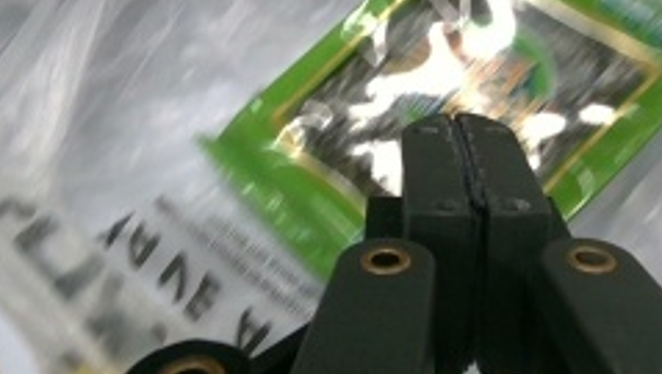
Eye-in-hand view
| the point at (270, 209) depth | 20 cm |
| depth to the point at (236, 220) | 21 cm |
| farther target (the point at (364, 173), the point at (491, 344)) | The point at (364, 173) |
